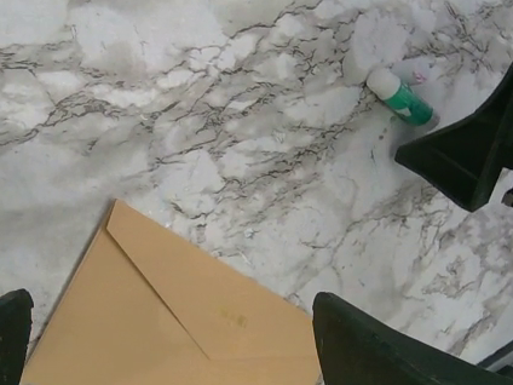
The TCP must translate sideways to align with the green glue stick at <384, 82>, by 15.1 cm right.
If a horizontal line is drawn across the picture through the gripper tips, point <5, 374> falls below it.
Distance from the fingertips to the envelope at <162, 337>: 15.1 cm.
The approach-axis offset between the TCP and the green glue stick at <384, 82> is 23.8 cm.
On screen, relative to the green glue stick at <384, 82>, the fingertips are lower.
